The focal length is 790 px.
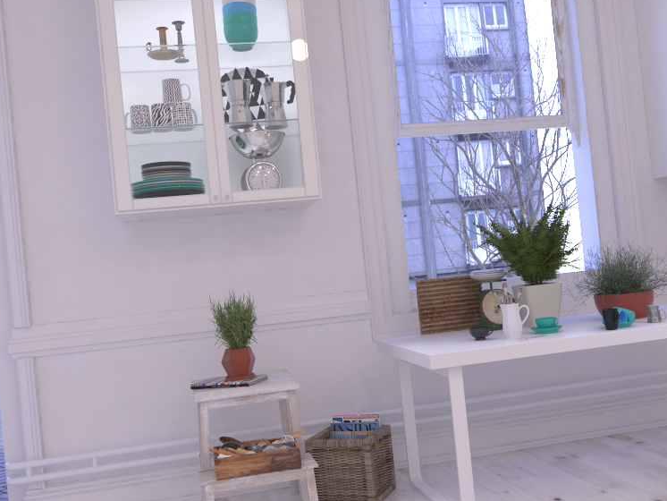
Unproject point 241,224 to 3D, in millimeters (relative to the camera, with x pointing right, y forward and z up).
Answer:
(-412, 3591, 119)

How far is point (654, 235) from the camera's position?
4.00 m

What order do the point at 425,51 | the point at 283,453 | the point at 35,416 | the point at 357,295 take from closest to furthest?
the point at 283,453, the point at 35,416, the point at 357,295, the point at 425,51

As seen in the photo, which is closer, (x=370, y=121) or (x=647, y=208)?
(x=370, y=121)

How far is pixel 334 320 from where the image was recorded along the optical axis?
12.0 feet

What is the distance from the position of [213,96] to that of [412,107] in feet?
3.75

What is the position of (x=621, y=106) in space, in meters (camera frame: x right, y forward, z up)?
(1.46, 3.98, 0.73)

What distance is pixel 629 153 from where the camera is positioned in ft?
13.1

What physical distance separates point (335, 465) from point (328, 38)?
1.93 meters

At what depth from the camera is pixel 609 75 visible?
3.98m

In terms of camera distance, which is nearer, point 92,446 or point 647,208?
point 92,446

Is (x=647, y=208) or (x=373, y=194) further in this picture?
(x=647, y=208)

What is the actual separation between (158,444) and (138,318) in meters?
0.55

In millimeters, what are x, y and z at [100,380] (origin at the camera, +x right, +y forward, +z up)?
(-1003, 3449, -561)

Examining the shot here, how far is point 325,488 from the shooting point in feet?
10.4

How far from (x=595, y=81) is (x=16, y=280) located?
2915mm

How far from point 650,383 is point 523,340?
1.49m

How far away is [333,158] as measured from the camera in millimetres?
3686

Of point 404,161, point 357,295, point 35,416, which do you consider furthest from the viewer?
point 404,161

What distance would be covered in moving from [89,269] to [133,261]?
19cm

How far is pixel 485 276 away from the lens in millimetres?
3318

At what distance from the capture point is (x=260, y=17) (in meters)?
3.24

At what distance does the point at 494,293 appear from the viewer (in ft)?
9.69
